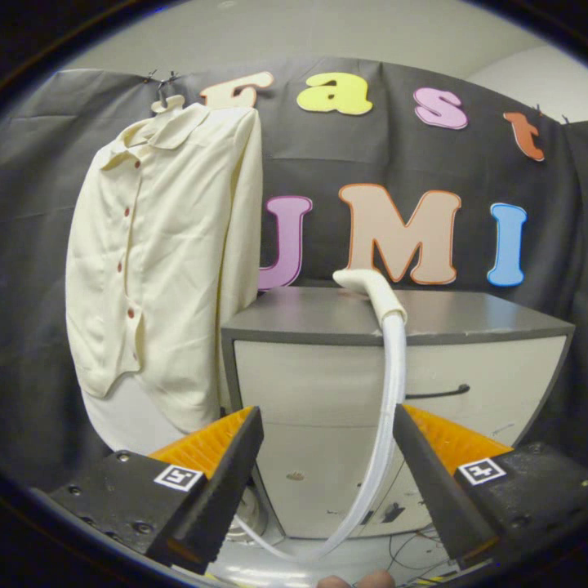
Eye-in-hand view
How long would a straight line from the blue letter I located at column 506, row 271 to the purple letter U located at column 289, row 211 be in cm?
roughly 68.7cm
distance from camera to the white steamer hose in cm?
roughly 28.7cm
